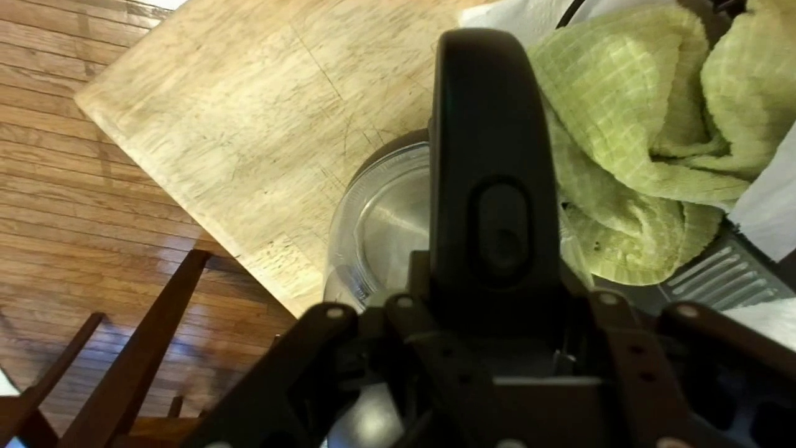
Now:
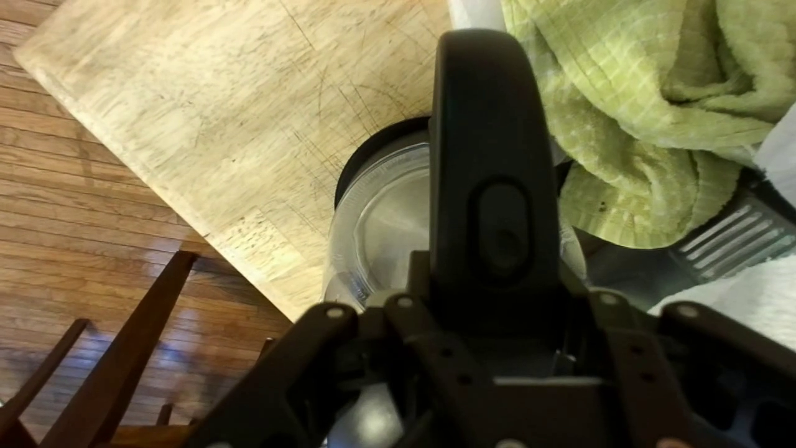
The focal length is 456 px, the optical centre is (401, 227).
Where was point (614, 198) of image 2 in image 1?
[607, 238]
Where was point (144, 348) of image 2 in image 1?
[160, 344]
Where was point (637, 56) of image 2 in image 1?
[630, 122]
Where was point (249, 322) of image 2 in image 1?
[258, 318]
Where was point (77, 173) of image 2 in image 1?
[97, 174]
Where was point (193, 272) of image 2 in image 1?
[206, 270]
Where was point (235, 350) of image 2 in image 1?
[244, 345]
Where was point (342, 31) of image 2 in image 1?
[367, 84]
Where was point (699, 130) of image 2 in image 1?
[683, 187]
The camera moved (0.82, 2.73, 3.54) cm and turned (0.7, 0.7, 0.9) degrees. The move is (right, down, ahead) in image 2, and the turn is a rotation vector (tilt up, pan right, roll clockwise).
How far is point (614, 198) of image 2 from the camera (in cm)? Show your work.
Match in image 1: (607, 238)
Lens distortion: small
With the camera's turn undone = (607, 238) rotated by (-0.7, -0.7, -0.9) degrees = (601, 240)
Shift in y = 240 - 198 = 42 px
Pixels from centre = 240 - 227 = 13 px
Depth = (focal length × move down - pixels from centre × move ahead) / shift = (456 × 2.73 - 13 × 3.54) / 42 = (1244.88 - 46.02) / 42 = 1198.86 / 42 = 28.5 cm
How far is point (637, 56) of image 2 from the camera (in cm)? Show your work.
Match in image 1: (630, 122)
Lens distortion: small
With the camera's turn undone = (630, 122) rotated by (-0.7, -0.7, -0.9) degrees = (621, 125)
Shift in y = 125 - 56 = 69 px
Pixels from centre = 125 - 227 = -102 px
Depth = (focal length × move down - pixels from centre × move ahead) / shift = (456 × 2.73 - (-102) × 3.54) / 69 = (1244.88 - (-361.08)) / 69 = 1605.96 / 69 = 23.3 cm
